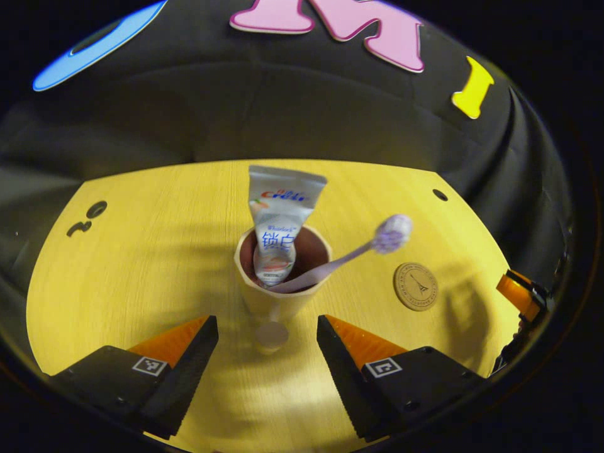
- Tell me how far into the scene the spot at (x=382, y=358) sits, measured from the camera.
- 3.1 inches
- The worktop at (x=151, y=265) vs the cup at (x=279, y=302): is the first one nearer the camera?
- no
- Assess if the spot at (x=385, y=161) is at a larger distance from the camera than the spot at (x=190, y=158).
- yes
